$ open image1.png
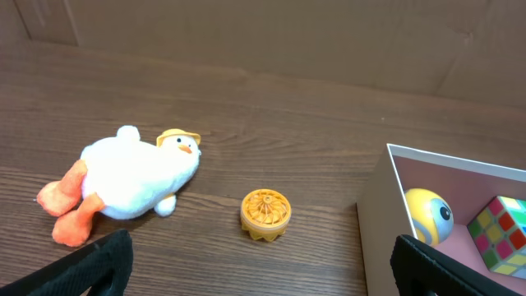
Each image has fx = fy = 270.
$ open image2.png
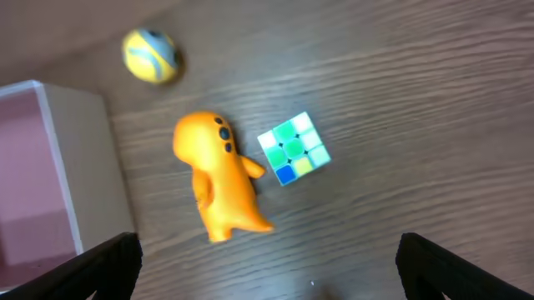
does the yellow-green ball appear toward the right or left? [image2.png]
Left
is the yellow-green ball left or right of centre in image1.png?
Right
